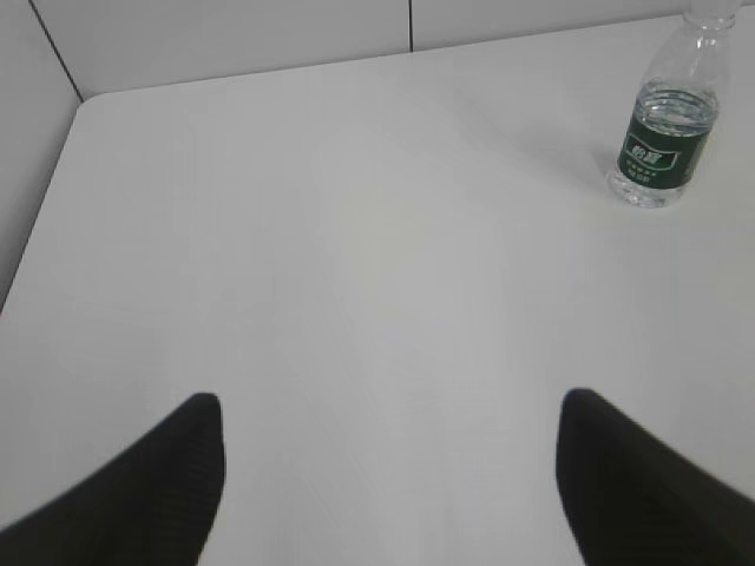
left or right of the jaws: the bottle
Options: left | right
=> right
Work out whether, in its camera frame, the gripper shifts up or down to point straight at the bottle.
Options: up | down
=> up
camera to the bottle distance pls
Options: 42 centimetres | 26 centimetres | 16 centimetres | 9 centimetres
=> 42 centimetres
